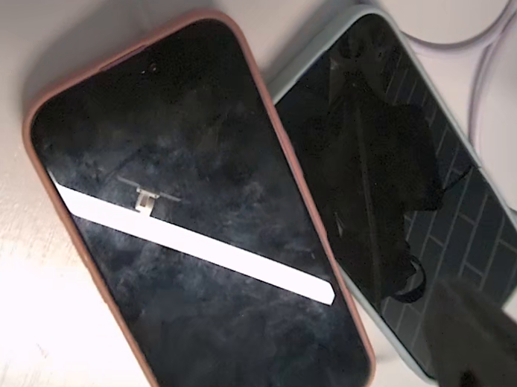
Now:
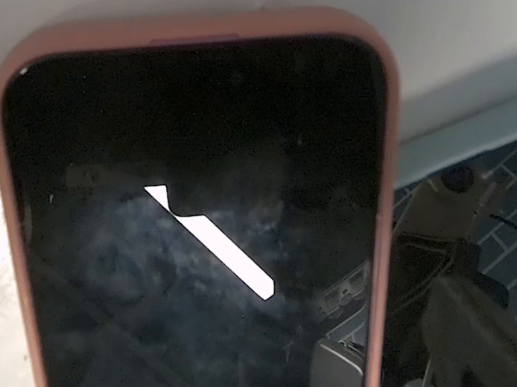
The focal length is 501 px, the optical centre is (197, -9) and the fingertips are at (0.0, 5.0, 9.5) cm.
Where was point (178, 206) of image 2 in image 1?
[152, 159]
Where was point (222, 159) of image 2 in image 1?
[165, 116]
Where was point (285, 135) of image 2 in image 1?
[194, 88]
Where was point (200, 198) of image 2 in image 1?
[164, 146]
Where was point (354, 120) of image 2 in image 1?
[230, 61]
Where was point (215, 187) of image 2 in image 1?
[169, 134]
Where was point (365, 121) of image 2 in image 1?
[237, 60]
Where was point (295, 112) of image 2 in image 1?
[195, 70]
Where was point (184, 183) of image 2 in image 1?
[150, 139]
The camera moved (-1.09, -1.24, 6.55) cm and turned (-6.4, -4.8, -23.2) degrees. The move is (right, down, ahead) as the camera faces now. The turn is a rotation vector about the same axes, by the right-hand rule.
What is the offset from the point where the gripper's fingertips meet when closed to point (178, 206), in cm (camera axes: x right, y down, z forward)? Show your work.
Match in image 1: (152, 159)
Lens distortion: small
Corrected for the turn = (152, 159) rotated by (6.4, 4.8, 23.2) degrees = (144, 77)
Disparity in y = 77 - 206 = -129 px
Pixels from centre = 77 - (-9) = 86 px
Depth = (focal length × move down - pixels from centre × move ahead) / disparity = (501 × (-1.24) - 86 × 6.55) / (-129) = (-621.24 - 563.3) / (-129) = -1184.54 / (-129) = 9.2 cm
Right of the camera ≈ -0.3 cm
Down from the camera ≈ 3.7 cm
Offset = (right, down, depth) - fingertips = (-0.3, 3.7, 9.2) - (0.0, 5.0, 9.5) = (-0.3, -1.3, -0.3) cm
Between the fingers? maybe
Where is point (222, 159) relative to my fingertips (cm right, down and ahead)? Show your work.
Match in image 1: (165, 116)
Lens distortion: small
Corrected for the turn = (165, 116) rotated by (6.4, 4.8, 23.2) degrees = (172, 45)
Disparity in y = 45 - 159 = -114 px
Pixels from centre = 45 - (-9) = 54 px
Depth = (focal length × move down - pixels from centre × move ahead) / disparity = (501 × (-1.24) - 54 × 6.55) / (-114) = (-621.24 - 353.7) / (-114) = -974.94 / (-114) = 8.6 cm
Right of the camera ≈ 0.4 cm
Down from the camera ≈ 2.7 cm
Offset = (right, down, depth) - fingertips = (0.4, 2.7, 8.6) - (0.0, 5.0, 9.5) = (0.4, -2.3, -0.9) cm
Between the fingers? no
